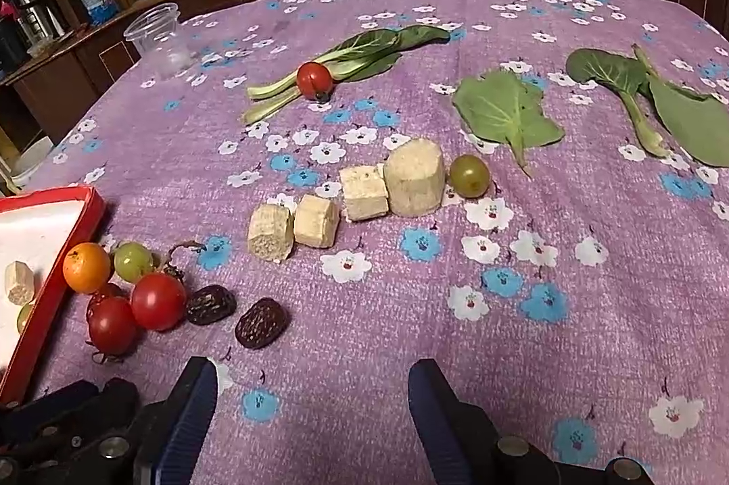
[request] Is the pale cylindrical chunk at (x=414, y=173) less than 1 centimetre wide?
[reply] no
[request] The purple flower cloth at (x=624, y=301) is fixed. To meet it, should the orange at (x=87, y=265) go farther from the camera or closer to the camera? Reply with one of those two words.
[reply] closer
[request] Regarding the picture, is the green grape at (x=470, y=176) down or up from the orange at (x=87, y=265)?
[reply] up
[request] To place the pale cylindrical chunk at the purple flower cloth at (x=624, y=301), which direction across the image would it travel, left or right?
[reply] right
[request] Tell me whether the green grape is left or right of the purple flower cloth at (x=624, y=301) in the image.
[reply] left
